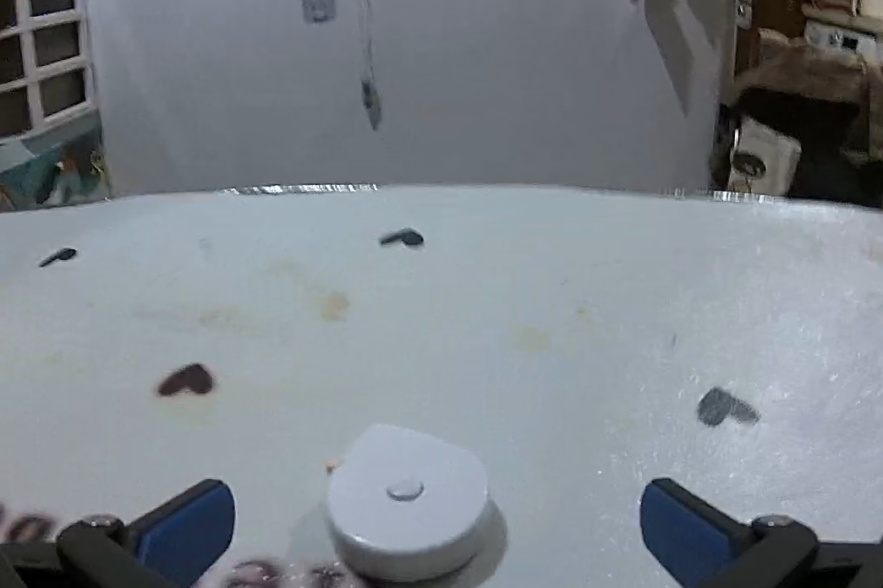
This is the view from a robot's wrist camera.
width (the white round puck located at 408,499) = 4.8 centimetres
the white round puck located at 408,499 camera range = 18.2 centimetres
